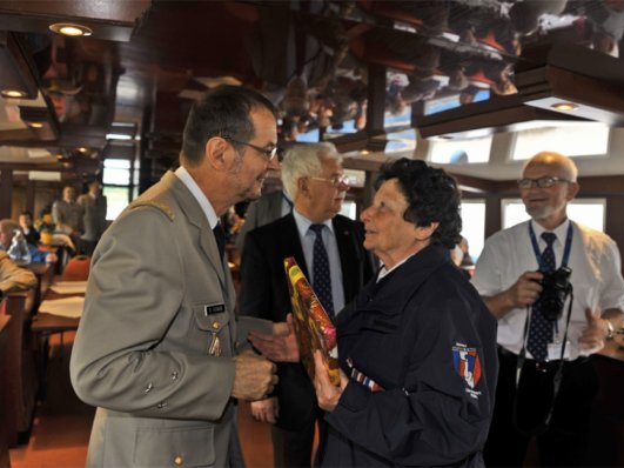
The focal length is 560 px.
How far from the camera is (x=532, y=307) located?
2903 millimetres

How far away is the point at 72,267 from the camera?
5.73 metres

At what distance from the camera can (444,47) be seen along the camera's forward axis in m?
3.29

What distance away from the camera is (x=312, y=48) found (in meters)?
3.44

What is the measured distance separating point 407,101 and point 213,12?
2.27 metres

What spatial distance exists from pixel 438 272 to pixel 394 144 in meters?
4.25

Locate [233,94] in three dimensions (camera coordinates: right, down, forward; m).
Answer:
(-0.23, -0.40, 1.62)

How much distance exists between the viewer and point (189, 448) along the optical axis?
1.47 meters

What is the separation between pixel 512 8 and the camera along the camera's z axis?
2696 millimetres

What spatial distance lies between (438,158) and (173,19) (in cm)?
608

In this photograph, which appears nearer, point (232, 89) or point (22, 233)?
point (232, 89)

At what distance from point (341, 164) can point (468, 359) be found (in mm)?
1642

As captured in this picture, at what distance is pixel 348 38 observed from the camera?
3266 mm

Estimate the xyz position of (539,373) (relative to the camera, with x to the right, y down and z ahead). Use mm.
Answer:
(1164, 711, 2826)

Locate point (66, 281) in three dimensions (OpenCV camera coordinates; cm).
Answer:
(-249, 48, 574)

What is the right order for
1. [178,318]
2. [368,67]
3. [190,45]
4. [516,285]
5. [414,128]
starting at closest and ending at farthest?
1. [178,318]
2. [516,285]
3. [190,45]
4. [368,67]
5. [414,128]

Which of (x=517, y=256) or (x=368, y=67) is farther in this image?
(x=368, y=67)

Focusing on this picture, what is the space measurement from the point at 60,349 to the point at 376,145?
3.98 m

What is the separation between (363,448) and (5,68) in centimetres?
240

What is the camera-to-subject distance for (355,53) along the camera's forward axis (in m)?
3.64

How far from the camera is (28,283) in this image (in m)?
3.30

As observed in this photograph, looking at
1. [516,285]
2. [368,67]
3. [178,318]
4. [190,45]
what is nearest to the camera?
[178,318]

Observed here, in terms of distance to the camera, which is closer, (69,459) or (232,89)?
(232,89)
